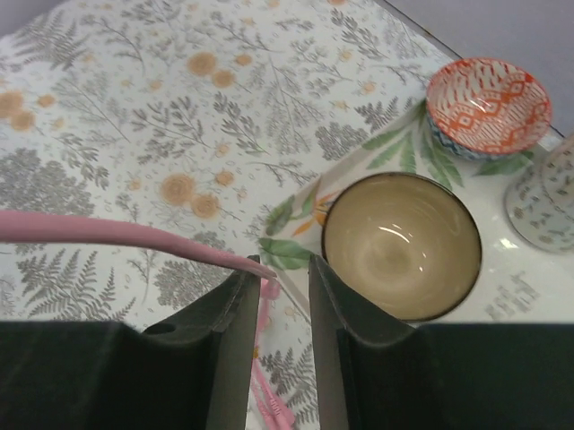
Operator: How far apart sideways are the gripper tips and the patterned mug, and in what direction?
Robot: right by 0.222 meters
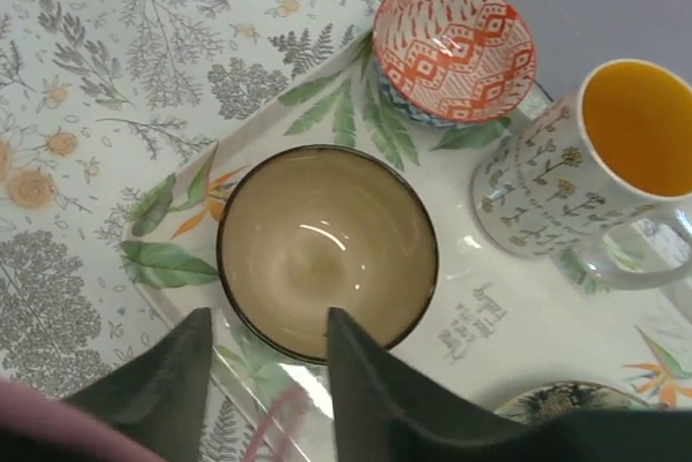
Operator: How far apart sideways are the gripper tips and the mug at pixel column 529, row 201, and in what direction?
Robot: right by 0.161 meters
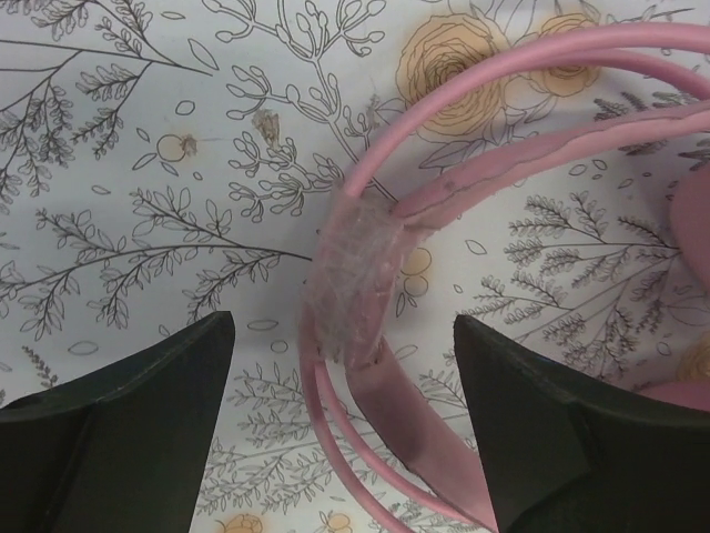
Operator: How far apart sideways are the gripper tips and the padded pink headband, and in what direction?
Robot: right by 0.008 meters
